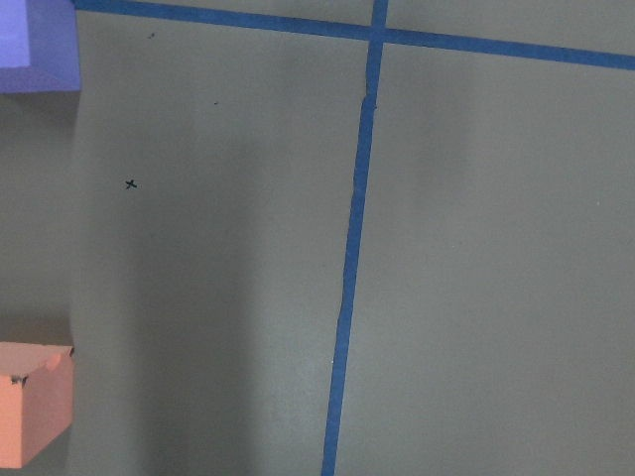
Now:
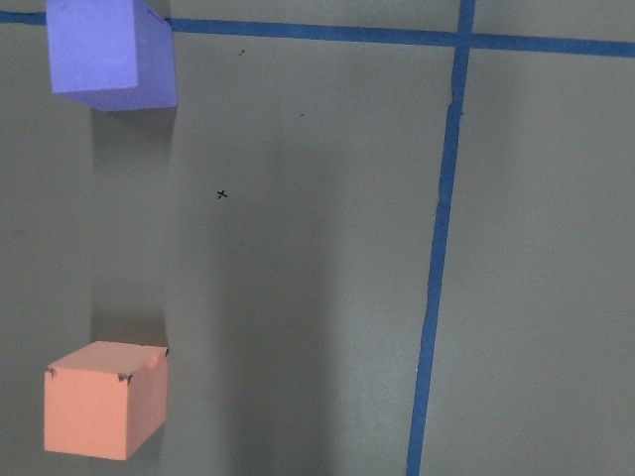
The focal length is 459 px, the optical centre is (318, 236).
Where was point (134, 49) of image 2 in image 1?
[25, 25]
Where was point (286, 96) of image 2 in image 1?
[198, 83]
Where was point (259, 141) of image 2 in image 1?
[170, 129]
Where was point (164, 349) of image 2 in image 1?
[68, 349]
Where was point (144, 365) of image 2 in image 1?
[43, 366]
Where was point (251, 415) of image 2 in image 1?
[164, 413]
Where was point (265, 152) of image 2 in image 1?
[177, 140]
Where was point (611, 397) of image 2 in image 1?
[514, 381]
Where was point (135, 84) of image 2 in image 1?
[27, 64]
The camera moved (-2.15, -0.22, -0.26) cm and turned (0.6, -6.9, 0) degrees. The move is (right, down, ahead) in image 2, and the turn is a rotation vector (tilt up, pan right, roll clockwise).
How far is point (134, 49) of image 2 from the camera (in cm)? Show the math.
Same point in image 1: (25, 25)
Lens distortion: small
With the camera's turn undone = (25, 25) rotated by (-0.6, 6.9, 0) degrees = (99, 44)
Parallax in x = 99 − 134 = -35 px
Pixels from centre = 99 − 318 = -219 px
Depth = (focal length × move right − pixels from centre × move ahead) ÷ parallax = (459 × (-2.15) − (-219) × (-0.26)) ÷ (-35) = (-986.85 − 56.94) ÷ (-35) = -1043.79 ÷ (-35) = 29.8 cm
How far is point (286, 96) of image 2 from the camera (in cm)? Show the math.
Same point in image 1: (198, 83)
Lens distortion: small
With the camera's turn undone = (198, 83) rotated by (-0.6, 6.9, 0) degrees = (256, 92)
Parallax in x = 256 − 286 = -30 px
Pixels from centre = 256 − 318 = -62 px
Depth = (focal length × move right − pixels from centre × move ahead) ÷ parallax = (459 × (-2.15) − (-62) × (-0.26)) ÷ (-30) = (-986.85 − 16.12) ÷ (-30) = -1002.97 ÷ (-30) = 33.4 cm
